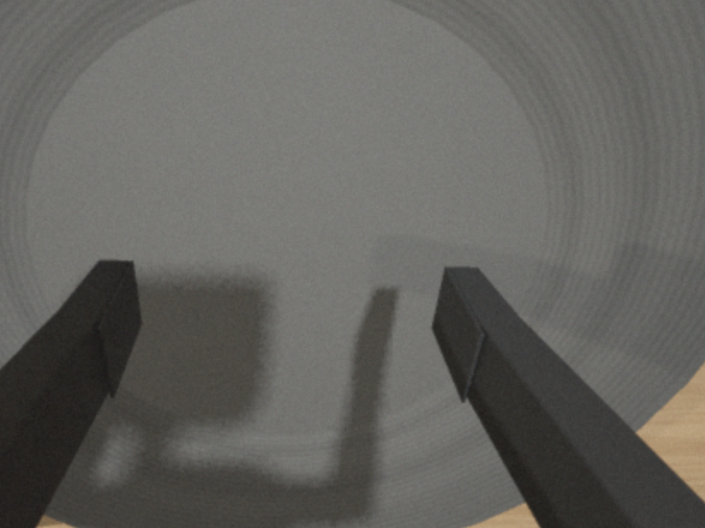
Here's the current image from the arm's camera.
1. Please say distance from gripper finger tip until the plate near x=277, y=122.
A. 0.004m
B. 0.021m
C. 0.046m
D. 0.010m
C
